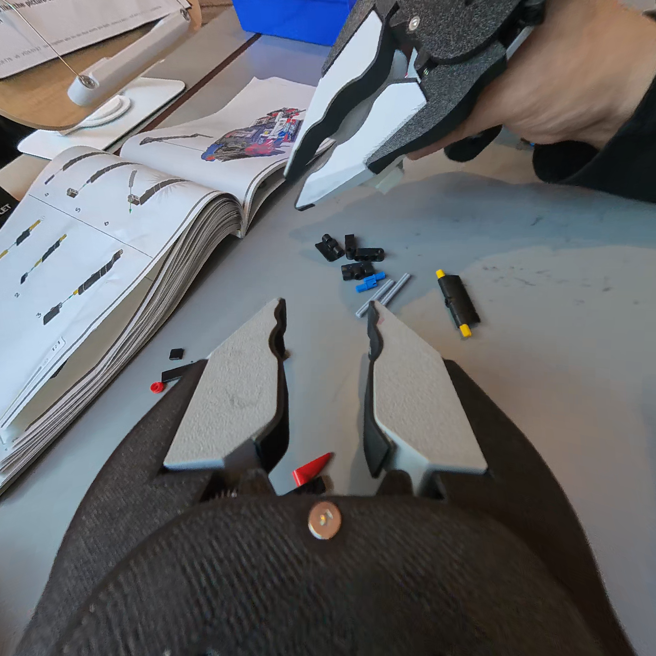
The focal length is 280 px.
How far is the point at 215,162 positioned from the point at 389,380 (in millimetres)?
278

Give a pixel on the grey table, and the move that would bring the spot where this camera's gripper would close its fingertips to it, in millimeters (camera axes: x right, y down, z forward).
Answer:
(532, 230), offset (159, -61, 62)

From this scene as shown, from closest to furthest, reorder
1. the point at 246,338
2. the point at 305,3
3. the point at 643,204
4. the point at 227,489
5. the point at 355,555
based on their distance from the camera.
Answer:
1. the point at 355,555
2. the point at 227,489
3. the point at 246,338
4. the point at 643,204
5. the point at 305,3

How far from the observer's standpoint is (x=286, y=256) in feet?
0.770

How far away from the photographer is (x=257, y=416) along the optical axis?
0.073 metres

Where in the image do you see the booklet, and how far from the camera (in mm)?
(106, 248), 211 mm

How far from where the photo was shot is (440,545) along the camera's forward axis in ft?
0.153

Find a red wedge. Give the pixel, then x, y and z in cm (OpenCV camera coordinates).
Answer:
[312, 468], at (-0.8, 7.7, 15.0)

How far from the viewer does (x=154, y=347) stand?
8.15 inches

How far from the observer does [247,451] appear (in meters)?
0.066

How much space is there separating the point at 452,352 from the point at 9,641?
10.84 inches

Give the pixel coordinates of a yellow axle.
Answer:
(465, 331)

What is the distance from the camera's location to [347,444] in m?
0.158

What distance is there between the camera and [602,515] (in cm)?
12.9

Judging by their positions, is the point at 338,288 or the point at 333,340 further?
the point at 338,288

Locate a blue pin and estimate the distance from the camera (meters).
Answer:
[370, 282], 0.205 meters

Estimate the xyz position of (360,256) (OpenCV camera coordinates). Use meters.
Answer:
(0.026, -0.056, 0.216)

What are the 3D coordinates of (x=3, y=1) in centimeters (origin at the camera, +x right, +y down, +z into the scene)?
(-29.7, -29.8, 25.2)

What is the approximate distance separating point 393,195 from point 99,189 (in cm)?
25.3

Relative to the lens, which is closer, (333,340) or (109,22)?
(333,340)

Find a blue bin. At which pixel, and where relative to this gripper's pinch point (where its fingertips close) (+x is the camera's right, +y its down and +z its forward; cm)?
[294,17], offset (-5.3, -48.3, 28.9)

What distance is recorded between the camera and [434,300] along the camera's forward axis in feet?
0.644

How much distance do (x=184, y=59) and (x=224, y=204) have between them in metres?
0.507
